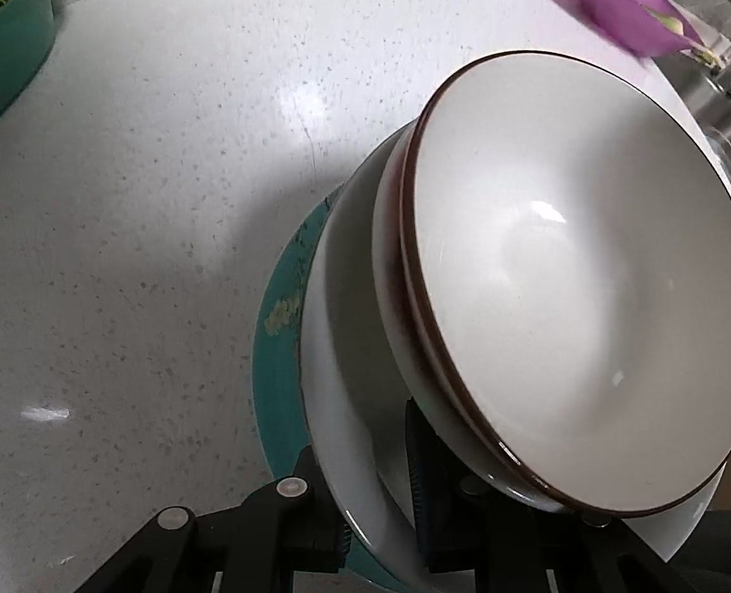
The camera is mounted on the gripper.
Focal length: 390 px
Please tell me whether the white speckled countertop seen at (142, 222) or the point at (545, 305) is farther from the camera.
The white speckled countertop seen at (142, 222)
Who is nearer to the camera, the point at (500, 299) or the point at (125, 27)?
The point at (500, 299)
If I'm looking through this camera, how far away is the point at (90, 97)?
~19.3 cm
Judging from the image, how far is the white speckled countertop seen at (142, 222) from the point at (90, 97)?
~12.5 cm
